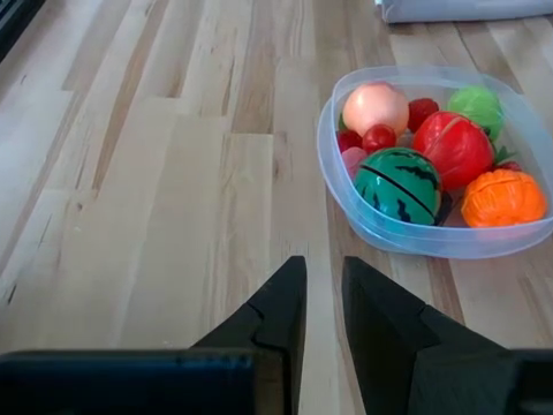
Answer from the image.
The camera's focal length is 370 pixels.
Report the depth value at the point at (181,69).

38.6 cm.

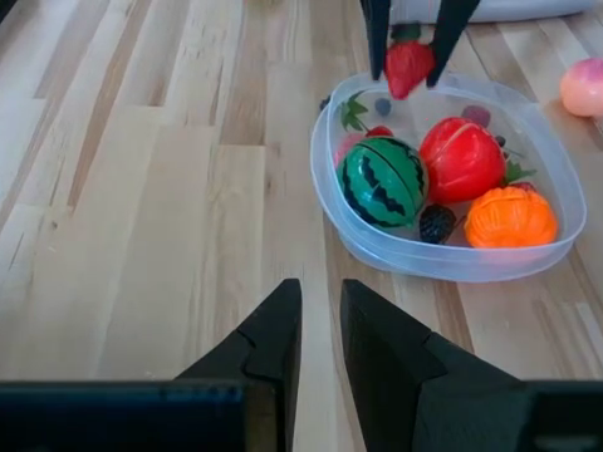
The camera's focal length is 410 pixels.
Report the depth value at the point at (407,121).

36.1 cm.

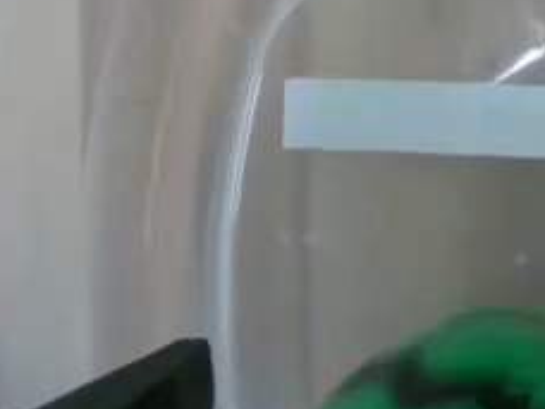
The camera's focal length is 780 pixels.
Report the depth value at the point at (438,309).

13.2 cm.

